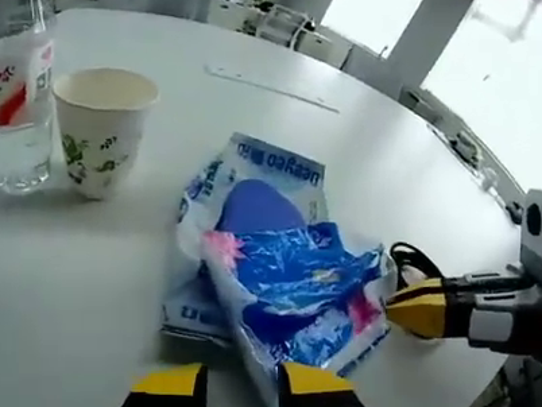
farther target (the spot at pixel x=72, y=53, the spot at pixel x=69, y=140): The spot at pixel x=72, y=53
farther target (the spot at pixel x=332, y=189, the spot at pixel x=264, y=329): The spot at pixel x=332, y=189
farther target (the spot at pixel x=434, y=326, the spot at pixel x=91, y=373): The spot at pixel x=434, y=326
the spot at pixel x=72, y=53–the spot at pixel x=264, y=329 distance: 0.512 m
real distance the spot at pixel x=69, y=140 to the spot at pixel x=332, y=189: 0.272 m
